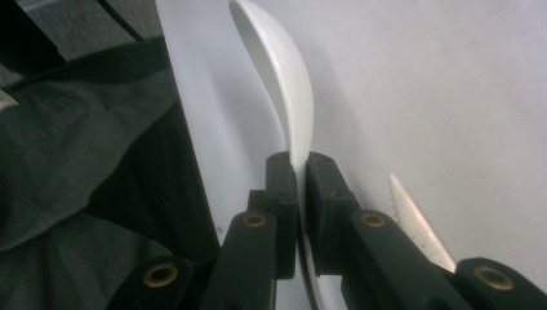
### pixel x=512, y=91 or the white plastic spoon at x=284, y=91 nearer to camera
white plastic spoon at x=284, y=91

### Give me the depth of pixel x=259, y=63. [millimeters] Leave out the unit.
105

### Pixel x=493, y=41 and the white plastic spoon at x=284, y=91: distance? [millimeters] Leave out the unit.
131

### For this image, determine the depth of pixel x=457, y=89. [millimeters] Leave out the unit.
143

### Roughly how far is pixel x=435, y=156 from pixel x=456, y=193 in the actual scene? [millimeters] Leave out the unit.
19

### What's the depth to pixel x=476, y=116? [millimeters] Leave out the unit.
138

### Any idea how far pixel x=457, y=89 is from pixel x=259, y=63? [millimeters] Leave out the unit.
106

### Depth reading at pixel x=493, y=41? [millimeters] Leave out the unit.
148

